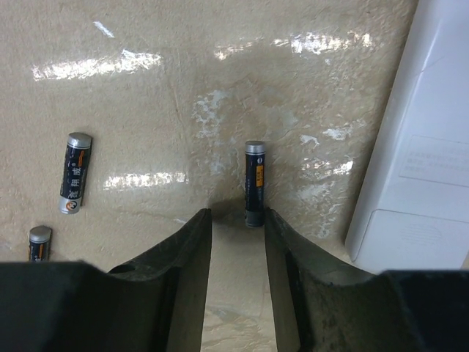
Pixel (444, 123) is 0.7 in above the table.
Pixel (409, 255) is 0.7 in above the table.
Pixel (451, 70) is 0.7 in above the table.
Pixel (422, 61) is 0.6 in above the table.
